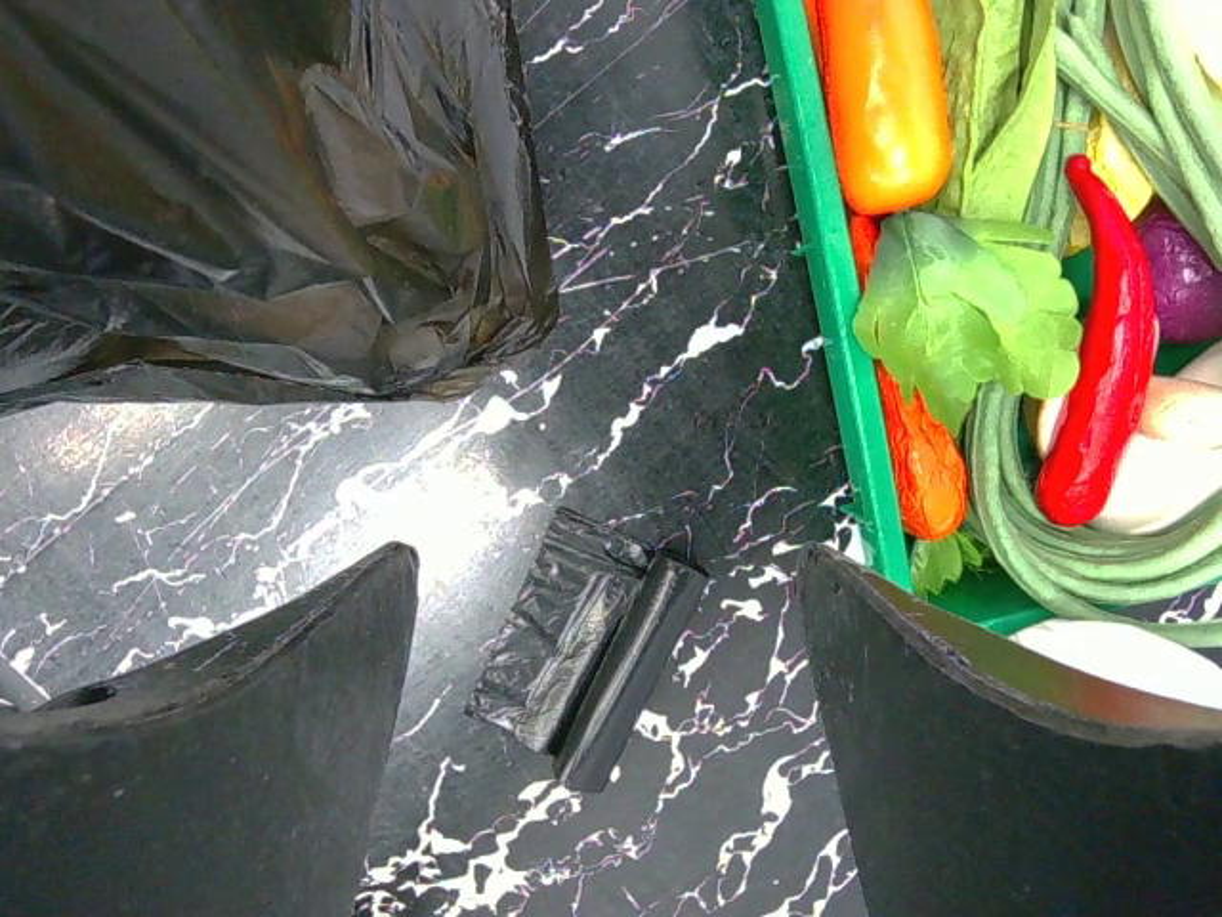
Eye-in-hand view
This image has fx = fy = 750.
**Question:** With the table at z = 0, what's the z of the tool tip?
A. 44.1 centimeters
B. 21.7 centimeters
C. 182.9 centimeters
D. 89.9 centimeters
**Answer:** B. 21.7 centimeters

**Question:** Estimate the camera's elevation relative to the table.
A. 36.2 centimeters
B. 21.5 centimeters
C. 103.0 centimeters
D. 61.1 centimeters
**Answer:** A. 36.2 centimeters

